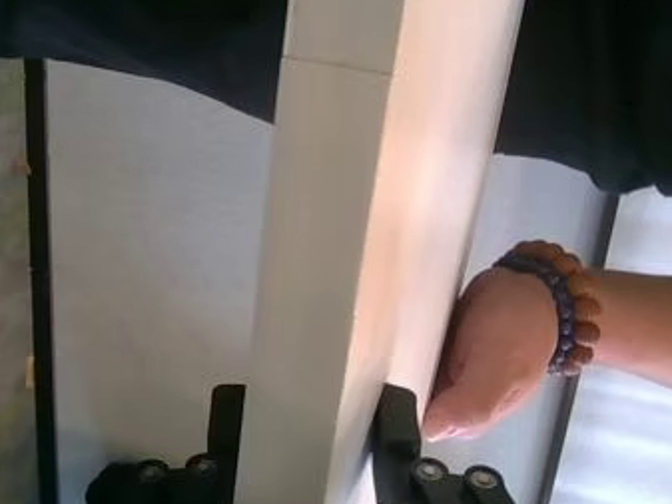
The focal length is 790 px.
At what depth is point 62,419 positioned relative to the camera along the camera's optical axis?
159.4cm

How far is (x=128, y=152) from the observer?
1336 mm

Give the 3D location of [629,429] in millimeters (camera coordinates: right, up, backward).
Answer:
(481, -292, -1380)

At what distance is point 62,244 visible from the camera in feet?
4.698

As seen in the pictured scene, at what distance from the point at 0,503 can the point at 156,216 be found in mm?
653

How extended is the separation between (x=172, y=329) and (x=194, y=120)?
40.3 centimetres

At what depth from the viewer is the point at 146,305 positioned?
1.444 m

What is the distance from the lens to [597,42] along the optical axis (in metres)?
0.467

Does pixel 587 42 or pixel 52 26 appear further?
pixel 52 26

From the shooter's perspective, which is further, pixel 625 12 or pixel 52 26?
pixel 52 26

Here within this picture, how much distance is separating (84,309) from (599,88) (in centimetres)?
120.1

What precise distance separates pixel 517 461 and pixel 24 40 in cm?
113.8

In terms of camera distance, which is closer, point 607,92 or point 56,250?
point 607,92

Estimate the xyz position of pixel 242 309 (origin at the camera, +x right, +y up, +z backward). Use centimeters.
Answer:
(-16.9, -10.2, -140.6)

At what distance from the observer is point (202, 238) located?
136.9 centimetres

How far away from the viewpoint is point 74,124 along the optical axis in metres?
1.334

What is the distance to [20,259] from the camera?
1394mm
